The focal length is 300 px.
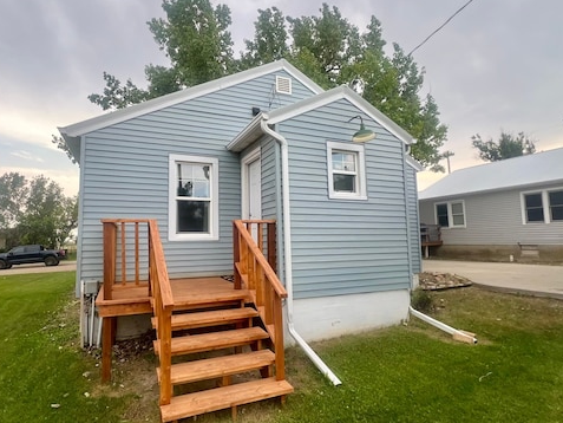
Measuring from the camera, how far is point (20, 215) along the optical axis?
102 ft

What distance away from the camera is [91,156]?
15.7 ft

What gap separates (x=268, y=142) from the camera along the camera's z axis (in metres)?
4.95

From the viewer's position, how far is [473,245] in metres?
14.8

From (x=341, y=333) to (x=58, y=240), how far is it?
1264 inches

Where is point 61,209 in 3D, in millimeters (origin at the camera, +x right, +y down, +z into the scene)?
(-22662, -192, 28692)

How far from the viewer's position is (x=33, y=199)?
108 feet

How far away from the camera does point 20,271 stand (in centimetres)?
1561

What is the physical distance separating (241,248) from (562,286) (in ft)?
24.5

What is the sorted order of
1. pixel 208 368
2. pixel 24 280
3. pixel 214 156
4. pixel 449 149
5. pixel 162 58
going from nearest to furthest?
pixel 208 368 < pixel 214 156 < pixel 24 280 < pixel 162 58 < pixel 449 149

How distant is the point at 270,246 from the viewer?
465 cm

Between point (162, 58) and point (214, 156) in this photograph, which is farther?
point (162, 58)

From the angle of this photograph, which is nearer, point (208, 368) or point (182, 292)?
point (208, 368)

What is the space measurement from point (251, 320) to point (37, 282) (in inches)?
463

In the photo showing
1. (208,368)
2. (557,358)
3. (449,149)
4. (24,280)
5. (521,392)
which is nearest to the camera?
(208,368)

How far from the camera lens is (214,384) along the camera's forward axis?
3438 mm

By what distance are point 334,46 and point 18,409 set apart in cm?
1708

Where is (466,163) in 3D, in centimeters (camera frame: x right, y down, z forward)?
(2167, -567, 3910)

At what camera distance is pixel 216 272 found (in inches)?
220

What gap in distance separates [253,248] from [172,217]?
8.07ft

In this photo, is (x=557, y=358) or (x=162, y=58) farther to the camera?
(x=162, y=58)

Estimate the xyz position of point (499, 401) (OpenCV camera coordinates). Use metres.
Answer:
(2.16, 1.90, 3.31)

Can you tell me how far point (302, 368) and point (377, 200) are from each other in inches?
122
